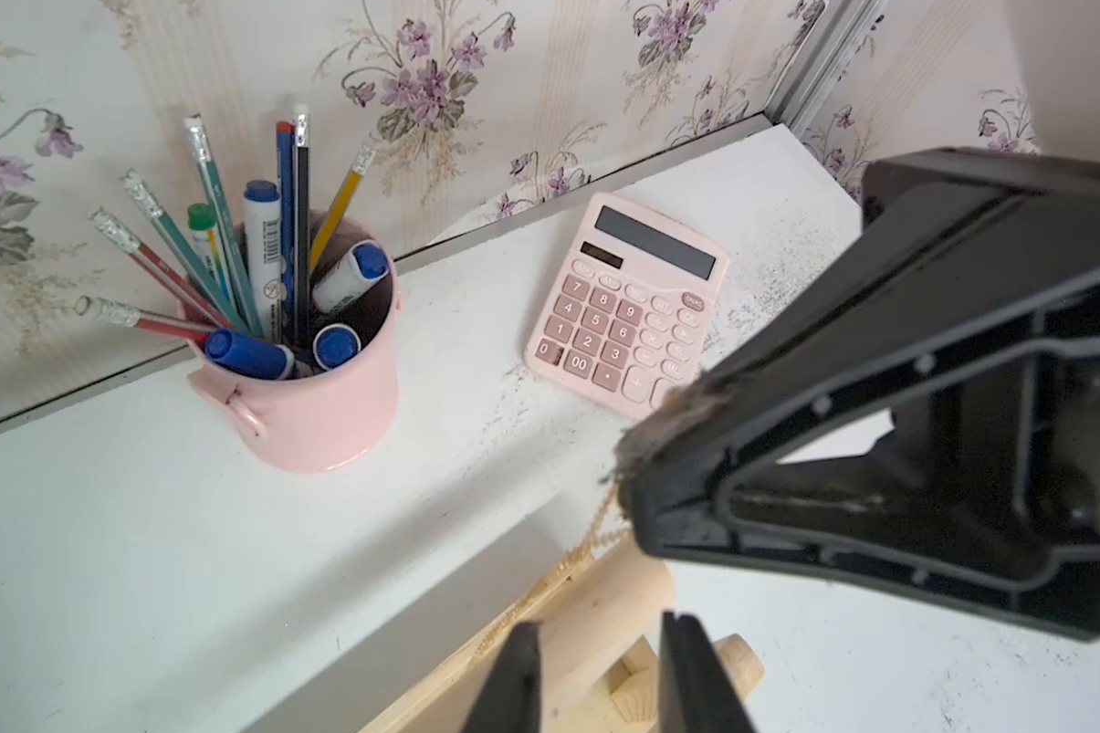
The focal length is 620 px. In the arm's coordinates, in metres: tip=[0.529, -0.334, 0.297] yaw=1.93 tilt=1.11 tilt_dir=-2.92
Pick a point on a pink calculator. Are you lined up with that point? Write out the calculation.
Pink calculator: pixel (616, 338)
Going straight down, the gripper lands at: (557, 676)
Error right in the picture ~ 0.079 m
Error up in the picture ~ 0.222 m
Picture right, in the arm's axes = (cos(yaw), sin(yaw)) = (cos(1.93), sin(1.93)) = (-0.352, 0.936)
Picture up, in the arm's axes = (-sin(yaw), cos(yaw)) = (-0.936, -0.352)
Move = error right * picture right + error up * picture up = 0.079 * (-0.352, 0.936) + 0.222 * (-0.936, -0.352) = (-0.236, -0.004) m
Target = tip + move = (0.529, -0.334) + (-0.236, -0.004) = (0.293, -0.338) m
Length of the move = sqrt((-0.236)**2 + (-0.004)**2) = 0.236 m
Lined up (within 0.02 m)? 0.236 >= 0.02, so no
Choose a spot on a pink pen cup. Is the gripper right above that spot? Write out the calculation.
Pink pen cup: pixel (306, 425)
Going straight down, the gripper lands at: (557, 676)
Error right in the picture ~ -0.097 m
Error up in the picture ~ 0.115 m
Picture right, in the arm's axes = (cos(yaw), sin(yaw)) = (cos(1.93), sin(1.93)) = (-0.352, 0.936)
Picture up, in the arm's axes = (-sin(yaw), cos(yaw)) = (-0.936, -0.352)
Move = error right * picture right + error up * picture up = -0.097 * (-0.352, 0.936) + 0.115 * (-0.936, -0.352) = (-0.073, -0.131) m
Target = tip + move = (0.529, -0.334) + (-0.073, -0.131) = (0.456, -0.465) m
Length of the move = sqrt((-0.073)**2 + (-0.131)**2) = 0.150 m
Lined up (within 0.02 m)? 0.150 >= 0.02, so no
